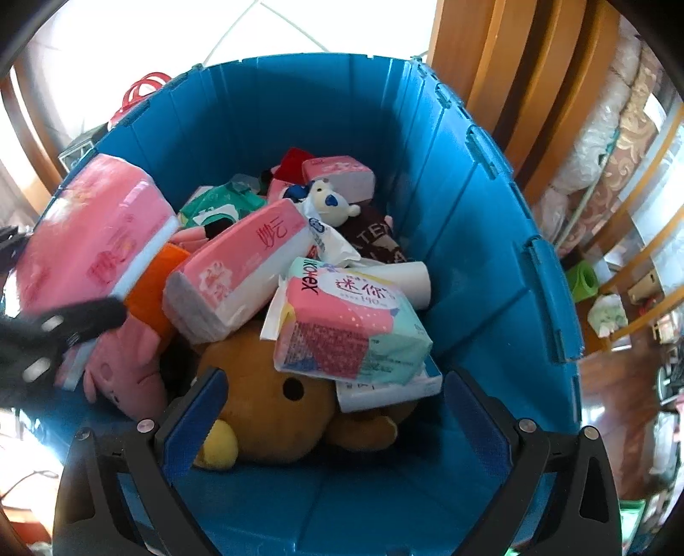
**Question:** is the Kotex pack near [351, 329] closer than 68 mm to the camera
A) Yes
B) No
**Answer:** B)

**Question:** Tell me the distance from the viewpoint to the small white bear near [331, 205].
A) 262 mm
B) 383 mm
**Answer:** A)

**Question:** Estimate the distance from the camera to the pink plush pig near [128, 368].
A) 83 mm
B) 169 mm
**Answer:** B)

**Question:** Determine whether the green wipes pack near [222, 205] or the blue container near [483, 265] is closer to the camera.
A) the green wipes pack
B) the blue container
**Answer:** B)

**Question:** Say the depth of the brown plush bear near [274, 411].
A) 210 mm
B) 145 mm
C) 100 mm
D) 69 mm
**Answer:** B)

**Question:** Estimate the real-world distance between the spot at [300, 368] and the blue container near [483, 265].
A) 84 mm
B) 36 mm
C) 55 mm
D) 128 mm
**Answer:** D)

